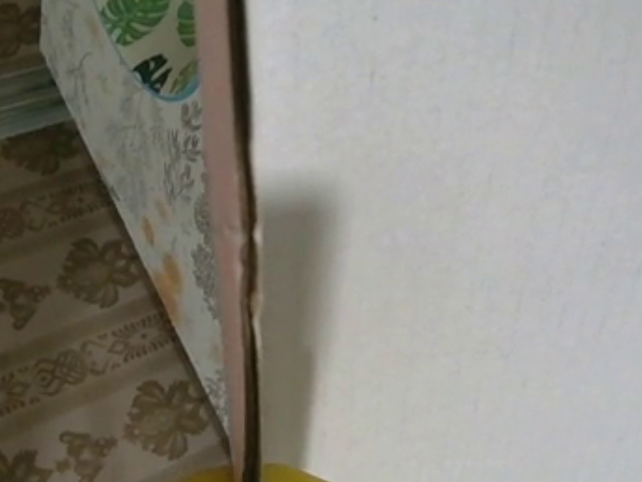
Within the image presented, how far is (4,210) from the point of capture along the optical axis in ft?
2.04

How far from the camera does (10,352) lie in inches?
22.69

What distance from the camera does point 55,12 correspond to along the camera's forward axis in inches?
21.19

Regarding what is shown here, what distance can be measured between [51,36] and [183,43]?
1.094 feet

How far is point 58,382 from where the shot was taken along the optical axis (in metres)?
0.58

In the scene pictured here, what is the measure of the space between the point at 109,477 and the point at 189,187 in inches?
10.66

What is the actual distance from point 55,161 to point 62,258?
0.10 meters

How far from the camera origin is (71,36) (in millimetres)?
523

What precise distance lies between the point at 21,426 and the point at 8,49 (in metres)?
0.32

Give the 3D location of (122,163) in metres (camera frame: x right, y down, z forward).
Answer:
(-0.147, -0.057, 0.524)

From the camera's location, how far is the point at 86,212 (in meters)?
0.65

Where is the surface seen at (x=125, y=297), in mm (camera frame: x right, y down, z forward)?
(-173, 50, 631)

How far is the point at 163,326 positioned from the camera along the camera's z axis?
0.63 m

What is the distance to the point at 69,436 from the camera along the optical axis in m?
0.57

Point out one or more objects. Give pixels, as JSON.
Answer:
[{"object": "paper box", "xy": [530, 157]}]
